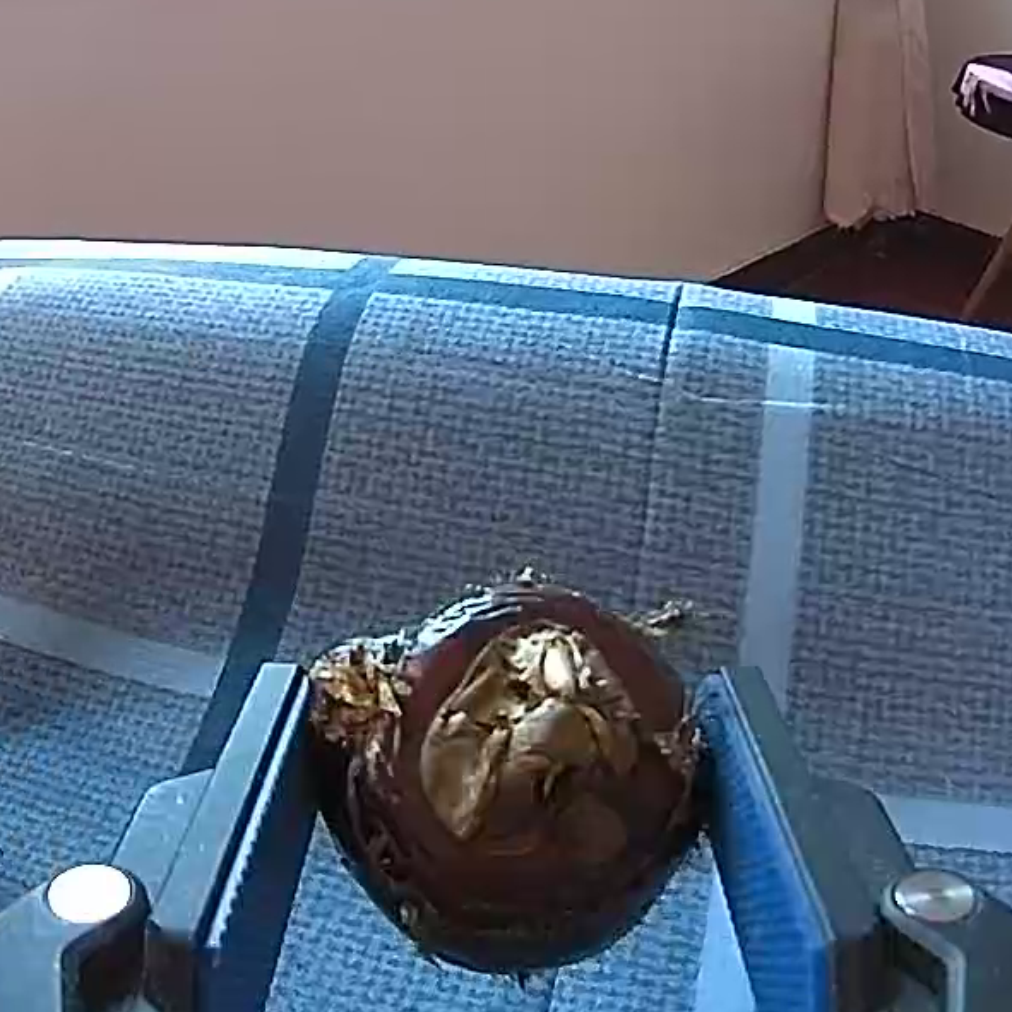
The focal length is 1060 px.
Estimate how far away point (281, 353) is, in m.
0.242
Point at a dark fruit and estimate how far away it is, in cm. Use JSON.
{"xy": [504, 759], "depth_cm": 9.9}
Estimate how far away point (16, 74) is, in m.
0.941
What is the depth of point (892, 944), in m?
0.069
